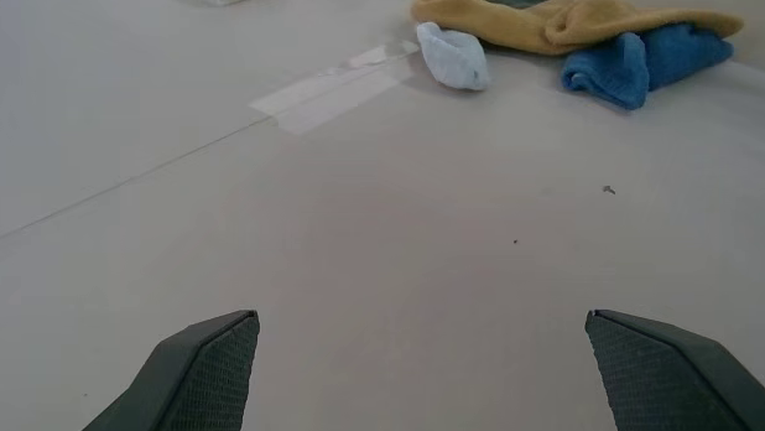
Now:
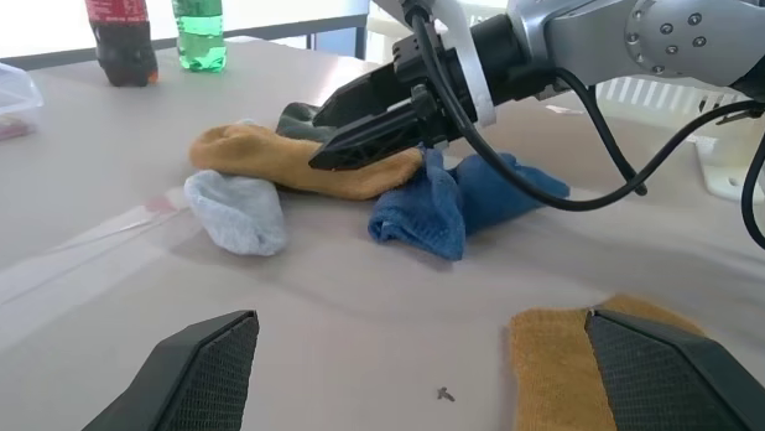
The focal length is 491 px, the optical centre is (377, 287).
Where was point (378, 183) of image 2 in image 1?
[570, 41]
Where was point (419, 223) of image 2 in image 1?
[605, 77]
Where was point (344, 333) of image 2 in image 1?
[540, 147]
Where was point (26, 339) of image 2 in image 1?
[320, 127]
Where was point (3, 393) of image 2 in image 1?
[316, 153]
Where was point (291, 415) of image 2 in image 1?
[504, 187]
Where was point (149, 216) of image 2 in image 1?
[383, 56]
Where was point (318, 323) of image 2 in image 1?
[520, 138]
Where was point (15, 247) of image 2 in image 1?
[292, 71]
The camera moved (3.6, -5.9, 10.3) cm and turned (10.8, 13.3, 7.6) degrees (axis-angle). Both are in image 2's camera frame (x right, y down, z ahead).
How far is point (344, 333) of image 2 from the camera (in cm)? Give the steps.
In image 1: (540, 147)
Lens distortion: small
With the camera's turn undone = (540, 147) rotated by (-10.8, -13.3, -7.6) degrees = (405, 236)
Shift in y = 236 - 333 = -97 px
Pixels from centre = 236 - 287 = -51 px
Depth = (focal length * move down - pixels from centre * move ahead) / shift = (491 * (-5.9) - (-51) * 10.3) / (-97) = (-2896.9 - (-525.3)) / (-97) = -2371.6 / (-97) = 24.4 cm
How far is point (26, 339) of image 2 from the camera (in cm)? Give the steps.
In image 1: (320, 127)
Lens distortion: small
With the camera's turn undone = (320, 127) rotated by (-10.8, -13.3, -7.6) degrees = (189, 235)
Shift in x = 189 - 26 = 163 px
Pixels from centre = 189 - 377 = -188 px
Depth = (focal length * move right - pixels from centre * move ahead) / shift = (491 * 3.6 - (-188) * 10.3) / 163 = (1767.6 - (-1936.4)) / 163 = 3704 / 163 = 22.7 cm
